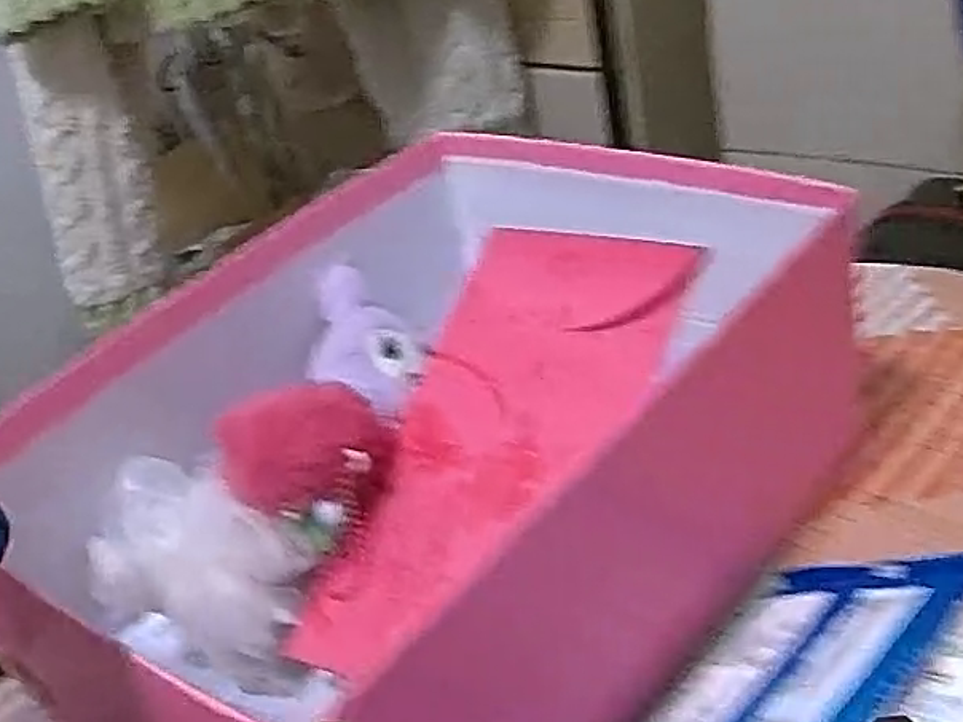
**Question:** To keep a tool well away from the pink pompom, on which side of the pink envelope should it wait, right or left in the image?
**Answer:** right

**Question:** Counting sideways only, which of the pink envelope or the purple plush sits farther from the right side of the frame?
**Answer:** the purple plush

